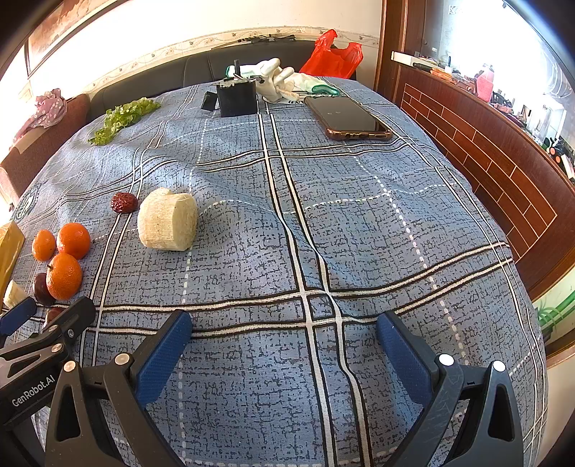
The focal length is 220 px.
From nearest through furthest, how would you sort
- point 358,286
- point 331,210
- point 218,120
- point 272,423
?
1. point 272,423
2. point 358,286
3. point 331,210
4. point 218,120

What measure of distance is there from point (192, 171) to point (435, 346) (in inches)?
8.15

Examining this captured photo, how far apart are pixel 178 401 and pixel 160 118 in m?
0.43

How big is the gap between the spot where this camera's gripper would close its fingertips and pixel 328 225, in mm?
59

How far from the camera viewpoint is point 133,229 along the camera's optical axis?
151mm

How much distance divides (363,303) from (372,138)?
0.608 ft

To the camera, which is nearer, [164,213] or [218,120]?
[164,213]

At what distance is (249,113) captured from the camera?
10.75 inches

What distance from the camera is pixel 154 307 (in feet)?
0.37

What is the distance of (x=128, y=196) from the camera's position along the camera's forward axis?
0.16 meters

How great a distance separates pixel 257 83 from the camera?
25.1cm

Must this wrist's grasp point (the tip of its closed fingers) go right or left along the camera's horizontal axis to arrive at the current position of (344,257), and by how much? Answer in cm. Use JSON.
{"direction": "right", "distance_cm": 3.3}

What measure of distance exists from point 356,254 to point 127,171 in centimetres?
25.1

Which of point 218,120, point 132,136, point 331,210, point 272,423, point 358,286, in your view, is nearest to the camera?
point 272,423

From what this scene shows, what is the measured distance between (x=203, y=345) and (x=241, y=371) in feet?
0.08

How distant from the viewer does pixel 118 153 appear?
20.8cm

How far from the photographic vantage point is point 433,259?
0.11 metres

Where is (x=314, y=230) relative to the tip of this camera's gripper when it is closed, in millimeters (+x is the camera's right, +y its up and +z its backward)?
(18, 47, -9)

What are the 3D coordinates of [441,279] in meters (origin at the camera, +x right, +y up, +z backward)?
(0.092, -0.018, -0.105)

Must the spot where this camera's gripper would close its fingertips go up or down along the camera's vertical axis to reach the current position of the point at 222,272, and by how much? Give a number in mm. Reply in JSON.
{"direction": "up", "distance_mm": 22}

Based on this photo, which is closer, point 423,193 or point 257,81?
point 423,193

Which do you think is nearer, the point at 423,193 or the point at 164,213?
the point at 164,213

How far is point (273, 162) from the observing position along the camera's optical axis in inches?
7.36

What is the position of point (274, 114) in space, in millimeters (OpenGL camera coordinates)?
(-13, 172, -247)

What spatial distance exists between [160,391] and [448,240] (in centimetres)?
17.6

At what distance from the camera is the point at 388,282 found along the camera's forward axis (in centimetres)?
11.3

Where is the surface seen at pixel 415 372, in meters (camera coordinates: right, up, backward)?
(0.048, -0.046, -0.061)
